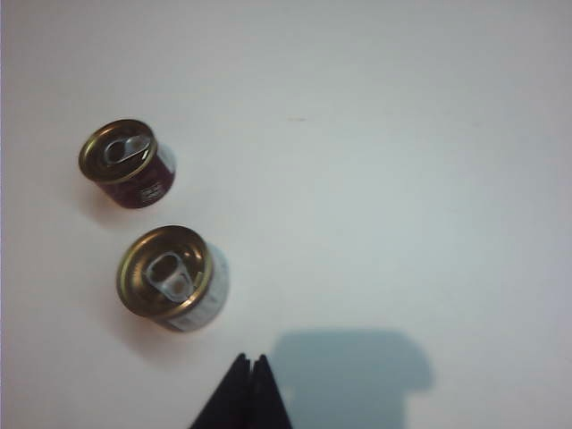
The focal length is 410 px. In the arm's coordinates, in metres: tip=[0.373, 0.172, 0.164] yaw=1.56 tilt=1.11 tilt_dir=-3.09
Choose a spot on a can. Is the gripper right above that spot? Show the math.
Can: pixel (121, 156)
Where the gripper would land: (307, 423)
Error right in the picture ~ -0.125 m
Error up in the picture ~ 0.158 m
Picture right, in the arm's axes = (cos(yaw), sin(yaw)) = (cos(1.56), sin(1.56)) = (0.011, 1.000)
Picture up, in the arm's axes = (-sin(yaw), cos(yaw)) = (-1.000, 0.011)
Move = error right * picture right + error up * picture up = -0.125 * (0.011, 1.000) + 0.158 * (-1.000, 0.011) = (-0.159, -0.123) m
Goal = tip + move = (0.373, 0.172) + (-0.159, -0.123) = (0.214, 0.049) m
Distance to move = sqrt((-0.159)**2 + (-0.123)**2) = 0.201 m
Lined up (within 0.02 m)? 0.201 >= 0.02, so no
